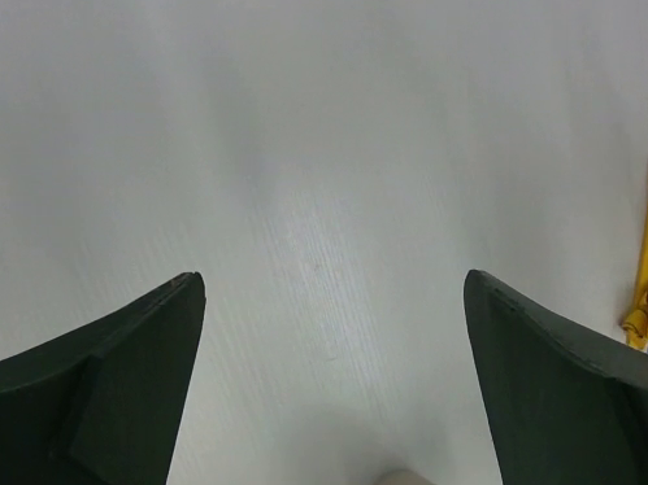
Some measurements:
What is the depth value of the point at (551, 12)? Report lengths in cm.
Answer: 44.6
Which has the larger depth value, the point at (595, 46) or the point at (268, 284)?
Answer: point at (595, 46)
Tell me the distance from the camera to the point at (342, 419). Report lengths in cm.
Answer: 38.0
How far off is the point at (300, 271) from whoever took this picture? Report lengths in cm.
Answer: 36.2
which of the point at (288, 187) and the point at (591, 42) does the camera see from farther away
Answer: point at (591, 42)
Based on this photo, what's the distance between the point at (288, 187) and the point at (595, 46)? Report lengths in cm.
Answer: 34.0
